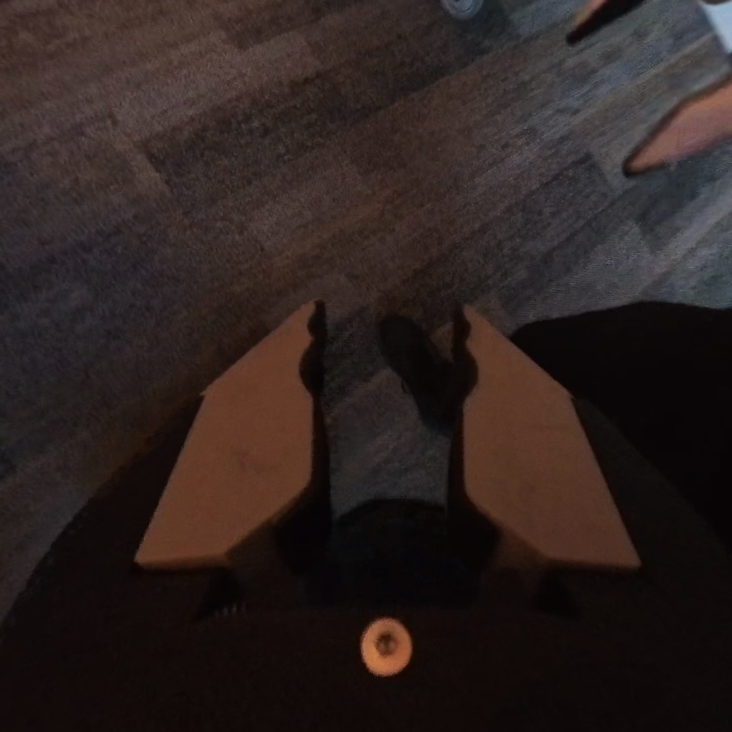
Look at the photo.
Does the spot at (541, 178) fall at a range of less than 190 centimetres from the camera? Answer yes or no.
Yes.

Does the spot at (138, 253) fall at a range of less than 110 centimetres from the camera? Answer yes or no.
Yes.

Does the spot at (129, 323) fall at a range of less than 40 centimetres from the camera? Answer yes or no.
No.

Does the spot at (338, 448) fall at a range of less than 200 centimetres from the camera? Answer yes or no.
Yes.

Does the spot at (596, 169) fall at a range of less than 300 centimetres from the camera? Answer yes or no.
Yes.

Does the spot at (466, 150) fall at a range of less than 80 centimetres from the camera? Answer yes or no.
No.

